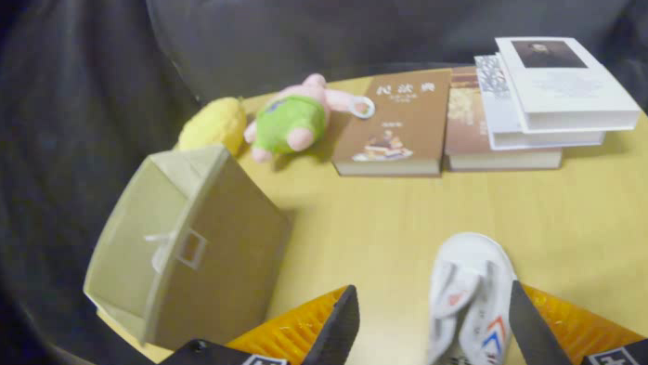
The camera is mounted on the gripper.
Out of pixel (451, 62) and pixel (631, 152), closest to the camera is pixel (631, 152).
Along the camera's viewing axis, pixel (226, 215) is 0.356 meters out.
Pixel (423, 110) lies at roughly 0.477 meters from the camera.
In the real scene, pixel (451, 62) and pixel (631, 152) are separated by 0.540 meters, point to point.
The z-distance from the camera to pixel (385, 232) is 0.391 meters.
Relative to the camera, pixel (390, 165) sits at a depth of 0.434 meters.
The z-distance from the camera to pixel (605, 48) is 0.429 meters.
